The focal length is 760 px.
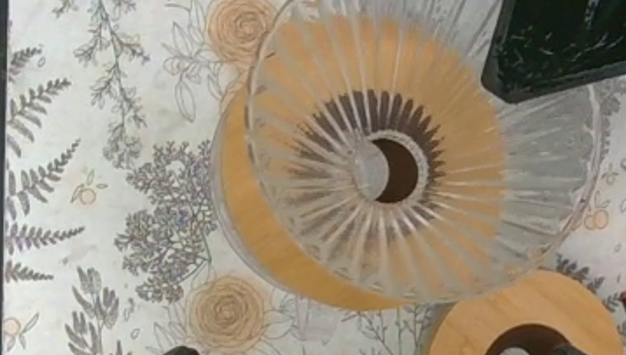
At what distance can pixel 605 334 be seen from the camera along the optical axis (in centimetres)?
40.4

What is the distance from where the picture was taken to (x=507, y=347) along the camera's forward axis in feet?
1.287

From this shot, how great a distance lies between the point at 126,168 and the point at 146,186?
13 millimetres

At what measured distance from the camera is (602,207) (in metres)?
0.438

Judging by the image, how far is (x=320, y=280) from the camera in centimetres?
30.5

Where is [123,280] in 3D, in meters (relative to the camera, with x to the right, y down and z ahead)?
(-0.094, 0.052, 0.385)

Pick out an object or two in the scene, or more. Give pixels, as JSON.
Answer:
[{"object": "dripper", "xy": [327, 104]}]

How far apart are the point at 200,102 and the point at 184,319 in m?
0.111

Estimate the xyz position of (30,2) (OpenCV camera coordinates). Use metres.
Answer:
(-0.135, -0.083, 0.390)

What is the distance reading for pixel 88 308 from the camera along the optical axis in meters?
0.381

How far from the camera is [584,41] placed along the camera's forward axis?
19.0cm

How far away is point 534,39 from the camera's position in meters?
0.201

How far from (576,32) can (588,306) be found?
253 mm

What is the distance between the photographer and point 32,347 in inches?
14.75
